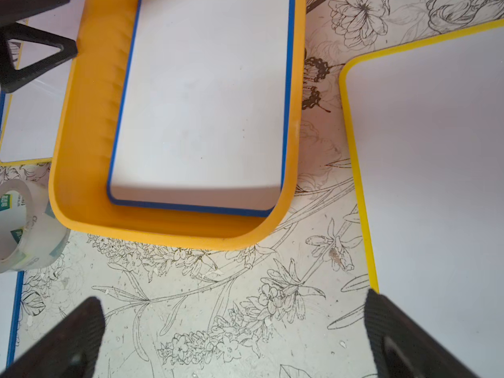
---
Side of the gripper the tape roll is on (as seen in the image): left
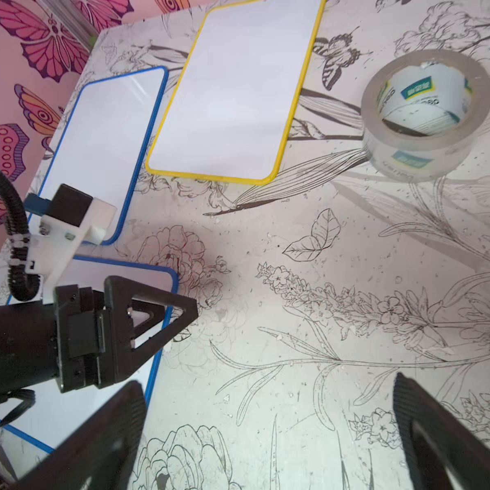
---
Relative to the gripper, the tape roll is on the right.
